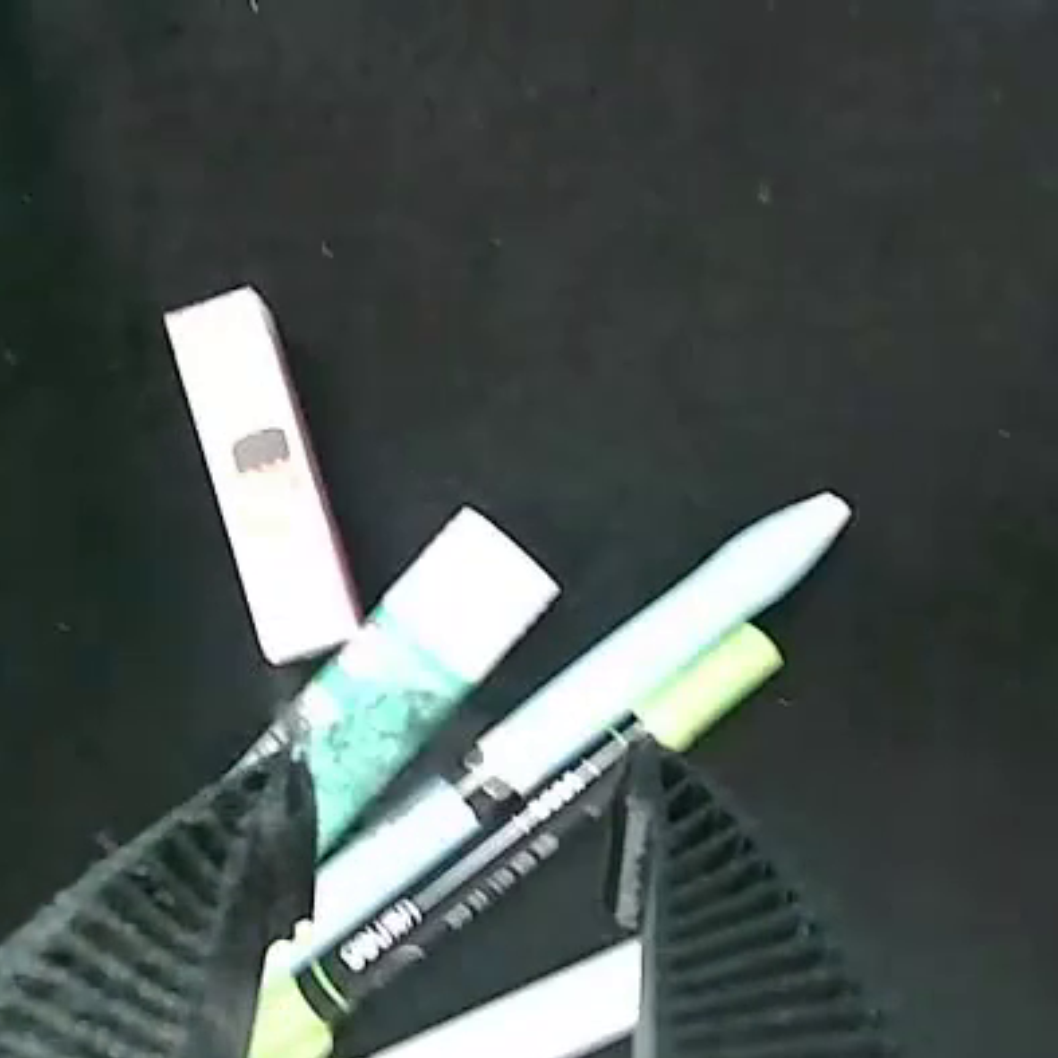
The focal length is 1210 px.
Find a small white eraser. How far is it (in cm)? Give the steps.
Position in the image: (248, 422)
Edges: (212, 299), (317, 655)
Size in the image = √((317 − 212)² + (655 − 299)²) = 371 px
True size ≈ 6.3 cm
Depth = focal length × true size / size in the image = 1210 × 6.3 / 371 = 20.5 cm
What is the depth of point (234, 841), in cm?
11.6
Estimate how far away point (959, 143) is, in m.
0.216
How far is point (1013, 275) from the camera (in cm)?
21.7
